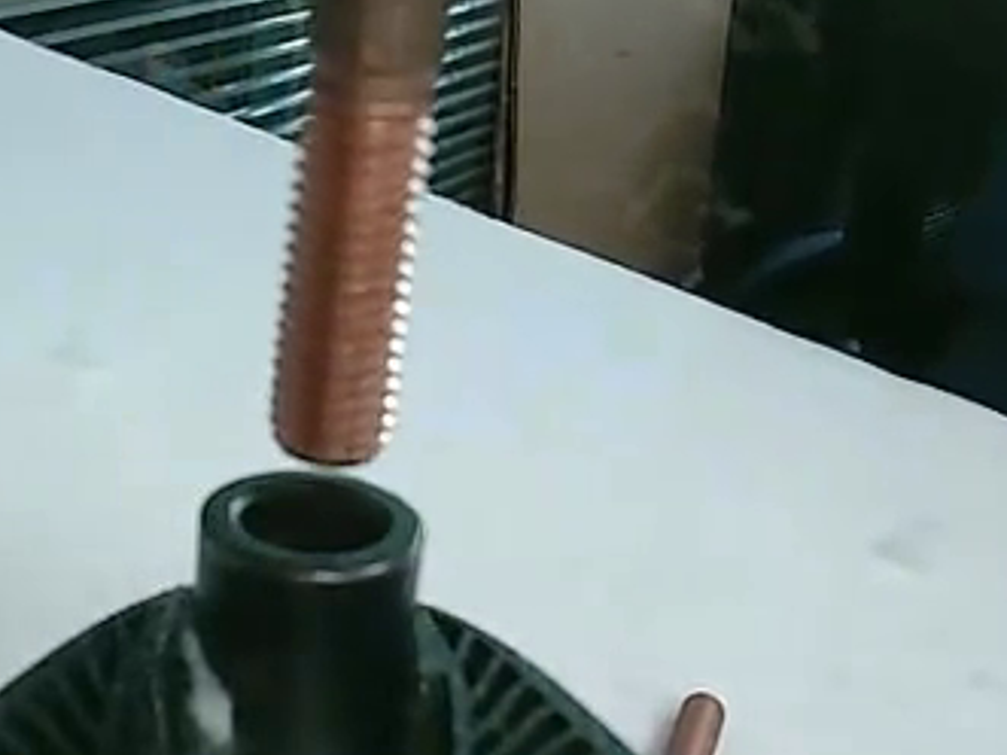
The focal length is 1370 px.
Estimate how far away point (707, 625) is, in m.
0.336
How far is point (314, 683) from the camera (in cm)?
11.7
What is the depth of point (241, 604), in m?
0.116
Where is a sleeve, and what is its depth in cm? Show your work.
Location: (305, 750)
Opposite edges: (186, 691), (414, 705)
Span in pixels = √((414 - 186)² + (705 - 691)²) = 228 px
True span ≈ 2.0 cm
Depth = focal length · true span / span in pixels = 1370 · 2.0 / 228 = 12.0 cm
